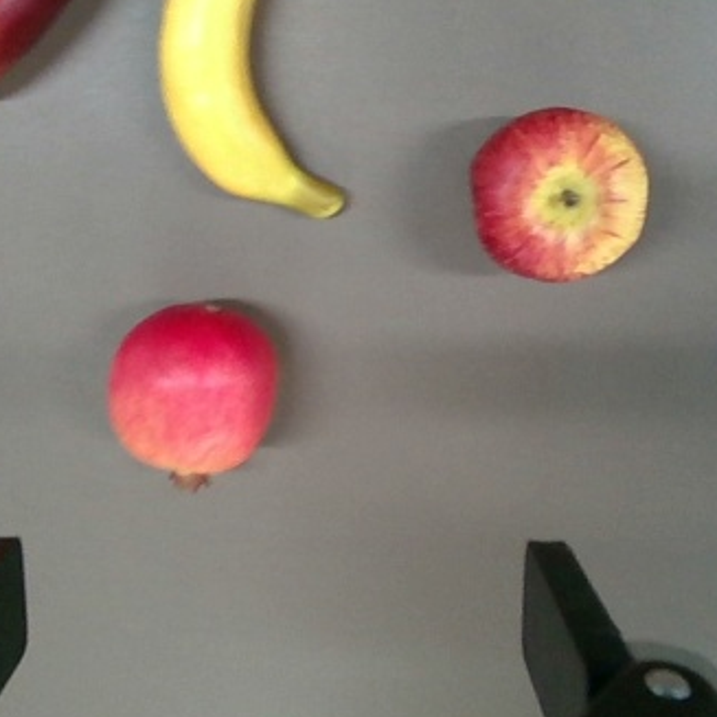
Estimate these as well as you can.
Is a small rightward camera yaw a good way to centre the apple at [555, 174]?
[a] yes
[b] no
a
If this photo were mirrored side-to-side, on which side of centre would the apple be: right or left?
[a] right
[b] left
b
